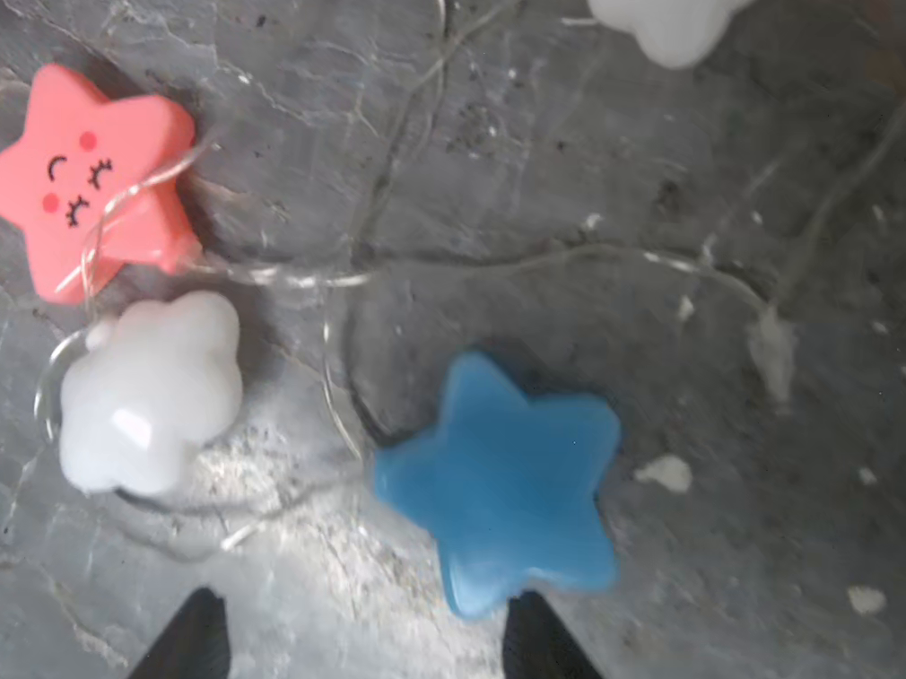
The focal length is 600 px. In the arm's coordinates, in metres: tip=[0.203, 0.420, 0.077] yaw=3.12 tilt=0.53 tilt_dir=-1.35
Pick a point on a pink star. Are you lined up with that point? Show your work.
Pink star: pixel (91, 183)
Where the gripper would land: (405, 514)
Error right in the image ≈ -0.080 m
Error up in the image ≈ 0.074 m
Image right, in the arm's axes = (cos(yaw), sin(yaw)) = (cos(3.12), sin(3.12)) = (-1.000, 0.022)
Image up, in the arm's axes = (-sin(yaw), cos(yaw)) = (-0.022, -1.000)
Move = error right × image right + error up × image up = -0.080 × (-1.000, 0.022) + 0.074 × (-0.022, -1.000) = (0.078, -0.076) m
Goal = tip + move = (0.203, 0.420) + (0.078, -0.076) = (0.281, 0.344) m
Length of the move = √(0.078² + (-0.076)²) = 0.109 m
Lined up (within 0.02 m)? 0.109 ≥ 0.02, so no
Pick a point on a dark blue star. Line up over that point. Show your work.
Dark blue star: pixel (504, 491)
Where the gripper would land: (405, 514)
Error right in the image ≈ 0.023 m
Error up in the image ≈ 0.006 m
Image right, in the arm's axes = (cos(yaw), sin(yaw)) = (cos(3.12), sin(3.12)) = (-1.000, 0.022)
Image up, in the arm's axes = (-sin(yaw), cos(yaw)) = (-0.022, -1.000)
Move = error right × image right + error up × image up = 0.023 × (-1.000, 0.022) + 0.006 × (-0.022, -1.000) = (-0.023, -0.005) m
Goal = tip + move = (0.203, 0.420) + (-0.023, -0.005) = (0.180, 0.415) m
Length of the move = √((-0.023)² + (-0.005)²) = 0.024 m
Lined up before moving (within 0.02 m)? 0.024 ≥ 0.02, so no
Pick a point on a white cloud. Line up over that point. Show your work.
White cloud: pixel (149, 393)
Where the gripper would land: (405, 514)
Error right in the image ≈ -0.060 m
Error up in the image ≈ 0.026 m
Image right, in the arm's axes = (cos(yaw), sin(yaw)) = (cos(3.12), sin(3.12)) = (-1.000, 0.022)
Image up, in the arm's axes = (-sin(yaw), cos(yaw)) = (-0.022, -1.000)
Move = error right × image right + error up × image up = -0.060 × (-1.000, 0.022) + 0.026 × (-0.022, -1.000) = (0.059, -0.027) m
Goal = tip + move = (0.203, 0.420) + (0.059, -0.027) = (0.262, 0.393) m
Length of the move = √(0.059² + (-0.027)²) = 0.065 m
Lined up before moving (within 0.02 m)? 0.065 ≥ 0.02, so no
